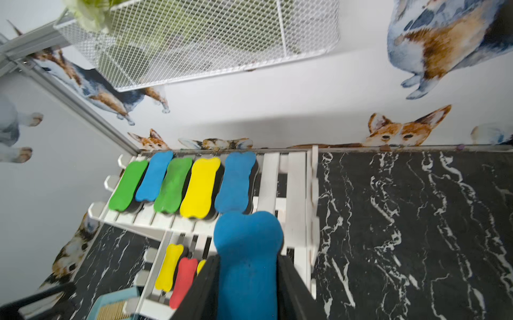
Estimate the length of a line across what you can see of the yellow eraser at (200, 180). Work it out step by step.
Physical size ≈ 7.1 cm
Opposite edges: (196, 218), (203, 158)
Apparent size = √((203 - 196)² + (218 - 158)²) = 60 px
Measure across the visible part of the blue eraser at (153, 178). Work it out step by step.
Physical size ≈ 6.7 cm
Opposite edges: (144, 200), (164, 152)
Apparent size = √((164 - 144)² + (200 - 152)²) = 52 px
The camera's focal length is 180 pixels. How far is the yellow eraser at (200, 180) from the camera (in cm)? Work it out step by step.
Depth = focal length × physical size / apparent size = 180 × 7.1 / 60 = 21.3 cm
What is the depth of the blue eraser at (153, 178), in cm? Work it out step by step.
Depth = focal length × physical size / apparent size = 180 × 6.7 / 52 = 23.2 cm
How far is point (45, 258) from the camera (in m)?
0.549
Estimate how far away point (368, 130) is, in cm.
47.0
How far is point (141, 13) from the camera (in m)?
0.220
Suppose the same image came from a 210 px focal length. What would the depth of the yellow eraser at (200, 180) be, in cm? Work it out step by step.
Depth = focal length × physical size / apparent size = 210 × 7.1 / 60 = 24.9 cm
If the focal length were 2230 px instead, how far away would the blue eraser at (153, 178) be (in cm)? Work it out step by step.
Depth = focal length × physical size / apparent size = 2230 × 6.7 / 52 = 287.3 cm
